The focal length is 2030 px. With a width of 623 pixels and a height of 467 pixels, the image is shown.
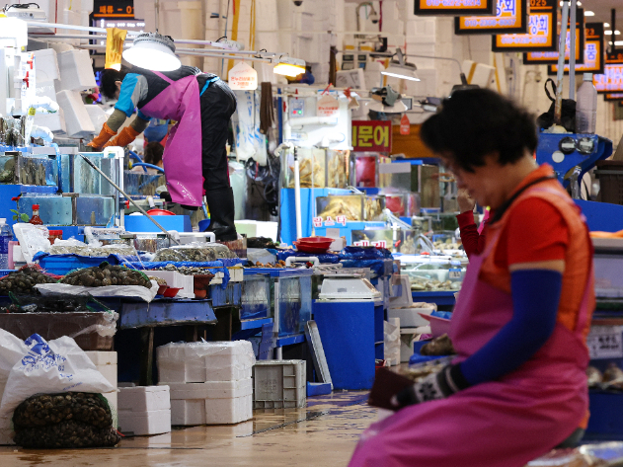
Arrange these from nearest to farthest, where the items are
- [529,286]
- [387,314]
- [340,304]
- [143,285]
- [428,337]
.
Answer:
[529,286] < [428,337] < [143,285] < [340,304] < [387,314]

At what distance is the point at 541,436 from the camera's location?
4534mm

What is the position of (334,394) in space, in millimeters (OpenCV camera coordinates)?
(197, 1394, 17595)

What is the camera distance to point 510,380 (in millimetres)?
4533

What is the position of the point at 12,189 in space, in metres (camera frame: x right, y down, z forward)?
(-2.40, -0.36, 16.29)

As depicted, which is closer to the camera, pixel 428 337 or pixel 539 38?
pixel 428 337

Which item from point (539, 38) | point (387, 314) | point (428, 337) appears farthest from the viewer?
point (539, 38)

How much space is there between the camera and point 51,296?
1209 cm

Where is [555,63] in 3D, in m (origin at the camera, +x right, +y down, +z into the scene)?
(5.10, -3.55, 42.46)

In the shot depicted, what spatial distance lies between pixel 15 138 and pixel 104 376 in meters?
6.28

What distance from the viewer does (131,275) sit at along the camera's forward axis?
1244 centimetres

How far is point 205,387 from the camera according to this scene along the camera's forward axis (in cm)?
1355

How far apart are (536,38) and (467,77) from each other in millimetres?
17769

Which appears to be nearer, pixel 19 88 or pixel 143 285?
pixel 143 285

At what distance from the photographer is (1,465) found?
33.1 feet

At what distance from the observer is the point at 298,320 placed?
17.8 m

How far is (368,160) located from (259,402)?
27.5 m

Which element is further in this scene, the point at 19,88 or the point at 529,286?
the point at 19,88

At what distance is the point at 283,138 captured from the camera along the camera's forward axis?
35404 mm

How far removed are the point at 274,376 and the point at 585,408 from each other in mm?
10845

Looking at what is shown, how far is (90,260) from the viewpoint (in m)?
13.2

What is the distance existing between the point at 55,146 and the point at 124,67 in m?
0.98

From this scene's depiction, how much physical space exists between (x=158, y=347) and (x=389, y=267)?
27.5ft
